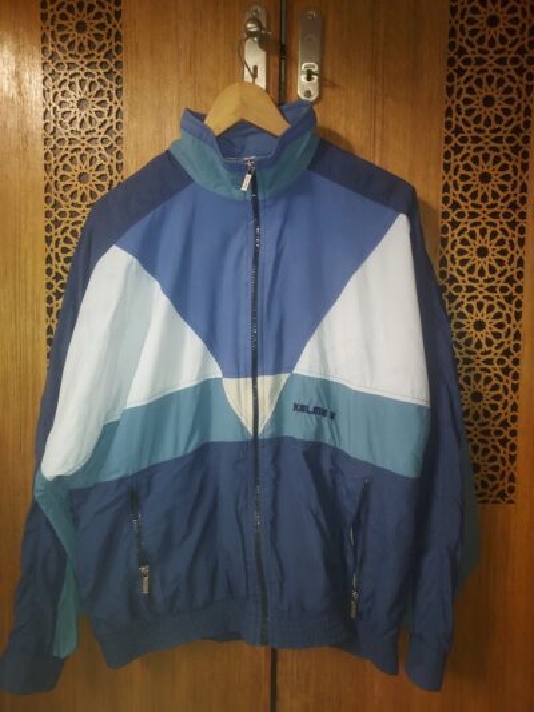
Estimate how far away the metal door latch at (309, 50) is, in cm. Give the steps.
Endpoints: (311, 9), (308, 101)
True size ≈ 14.0 cm
Apparent size = √((311 − 308)² + (101 − 9)²) = 92 px
Focal length ≈ 490 px
Depth = focal length × true size ÷ apparent size = 490 × 14.0 ÷ 92 = 74.6 cm
